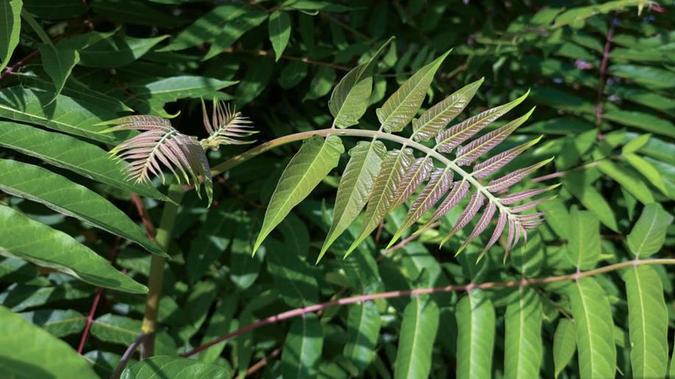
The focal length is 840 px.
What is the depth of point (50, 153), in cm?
52.0
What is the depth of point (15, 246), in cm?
45.3
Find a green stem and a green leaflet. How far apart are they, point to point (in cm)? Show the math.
Green stem: pixel (359, 133), depth ≈ 51.5 cm
Green leaflet: pixel (355, 188), depth ≈ 50.0 cm
Difference across the image ≈ 3.4 cm
Depth difference = 51.5 − 50.0 = 1.5 cm
Total distance = √(difference across the image² + depth difference²) = √(3.4² + 1.5²) = 3.7 cm
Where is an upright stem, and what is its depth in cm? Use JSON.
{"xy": [158, 271], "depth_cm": 64.2}
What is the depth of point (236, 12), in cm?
70.5
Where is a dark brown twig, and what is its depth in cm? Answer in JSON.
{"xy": [603, 77], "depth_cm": 85.4}
